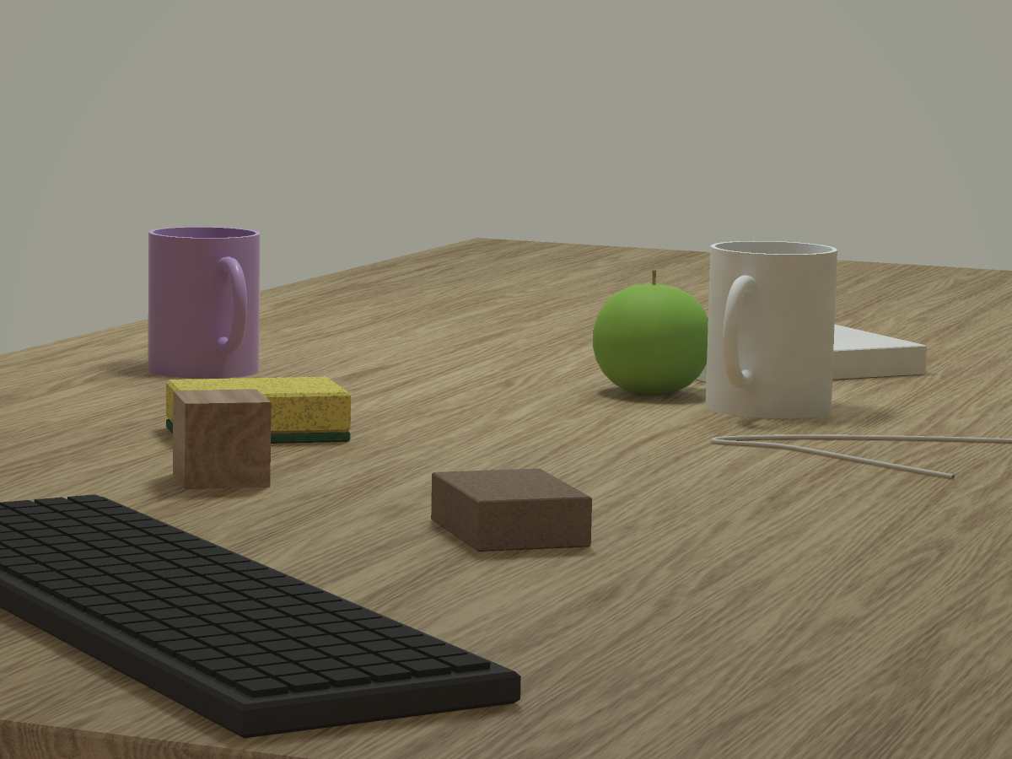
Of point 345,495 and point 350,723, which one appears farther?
point 345,495

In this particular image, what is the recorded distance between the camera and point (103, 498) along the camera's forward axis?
164.9cm

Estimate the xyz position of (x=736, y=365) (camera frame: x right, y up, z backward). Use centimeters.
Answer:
(15.1, 0.9, -204.0)

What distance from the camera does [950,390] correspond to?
220.9cm

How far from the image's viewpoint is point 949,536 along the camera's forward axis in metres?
1.685

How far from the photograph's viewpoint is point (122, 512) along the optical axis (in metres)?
1.614

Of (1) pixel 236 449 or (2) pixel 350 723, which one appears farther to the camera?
(1) pixel 236 449

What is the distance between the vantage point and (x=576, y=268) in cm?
291.8

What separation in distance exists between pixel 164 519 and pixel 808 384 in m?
0.553

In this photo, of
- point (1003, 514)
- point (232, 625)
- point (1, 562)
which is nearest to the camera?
point (232, 625)

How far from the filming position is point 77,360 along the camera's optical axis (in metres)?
2.262

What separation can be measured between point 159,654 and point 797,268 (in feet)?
2.730

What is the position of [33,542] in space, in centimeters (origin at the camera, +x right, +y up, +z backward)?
(-23.3, -8.0, -153.2)

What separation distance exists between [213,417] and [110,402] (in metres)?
0.319

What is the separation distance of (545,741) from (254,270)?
99.7cm

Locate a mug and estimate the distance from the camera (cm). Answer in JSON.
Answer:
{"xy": [203, 302], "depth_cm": 218.0}

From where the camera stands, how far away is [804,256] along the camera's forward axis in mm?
2057

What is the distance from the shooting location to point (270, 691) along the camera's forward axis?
4.123 ft
